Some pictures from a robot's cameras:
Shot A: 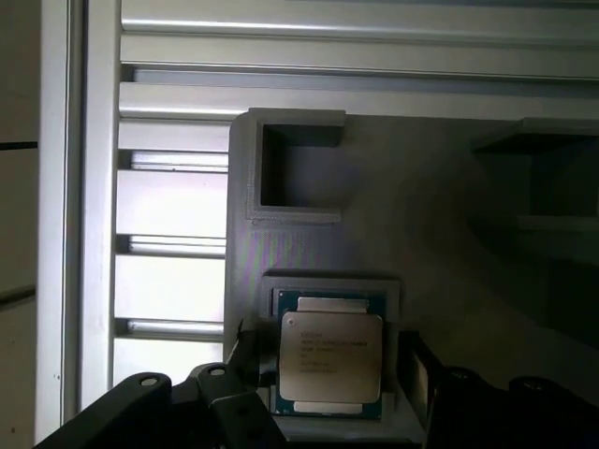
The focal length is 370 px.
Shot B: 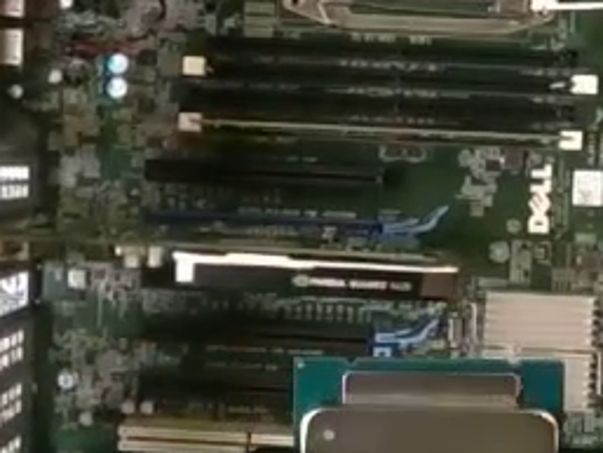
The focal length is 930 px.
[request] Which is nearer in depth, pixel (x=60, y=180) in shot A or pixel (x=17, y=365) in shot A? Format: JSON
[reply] {"result": "pixel (x=60, y=180) in shot A"}
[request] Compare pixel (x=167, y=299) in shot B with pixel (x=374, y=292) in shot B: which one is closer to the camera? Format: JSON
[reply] {"result": "pixel (x=374, y=292) in shot B"}
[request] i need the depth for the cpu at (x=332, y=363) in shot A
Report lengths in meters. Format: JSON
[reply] {"result_m": 0.151}
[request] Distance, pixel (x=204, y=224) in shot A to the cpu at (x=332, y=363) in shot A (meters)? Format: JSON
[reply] {"result_m": 0.084}
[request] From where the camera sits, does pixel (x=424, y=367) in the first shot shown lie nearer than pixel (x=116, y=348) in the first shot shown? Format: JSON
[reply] {"result": true}
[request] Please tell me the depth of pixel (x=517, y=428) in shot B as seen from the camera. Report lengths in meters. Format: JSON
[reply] {"result_m": 0.154}
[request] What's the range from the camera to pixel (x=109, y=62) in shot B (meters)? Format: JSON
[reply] {"result_m": 0.354}
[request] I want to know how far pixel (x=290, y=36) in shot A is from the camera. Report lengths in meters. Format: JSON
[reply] {"result_m": 0.168}
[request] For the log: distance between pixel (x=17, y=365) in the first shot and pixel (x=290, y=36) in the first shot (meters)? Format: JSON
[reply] {"result_m": 1.258}
